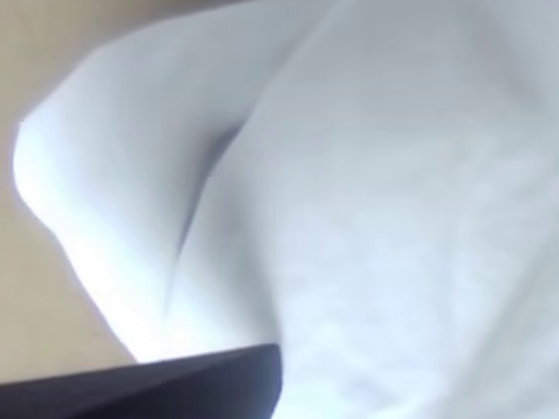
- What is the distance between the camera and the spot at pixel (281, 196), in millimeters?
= 120
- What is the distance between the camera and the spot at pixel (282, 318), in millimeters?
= 119
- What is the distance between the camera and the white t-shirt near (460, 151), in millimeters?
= 115
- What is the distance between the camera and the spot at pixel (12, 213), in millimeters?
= 183
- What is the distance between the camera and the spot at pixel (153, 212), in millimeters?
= 128
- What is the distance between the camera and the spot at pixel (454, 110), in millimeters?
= 118
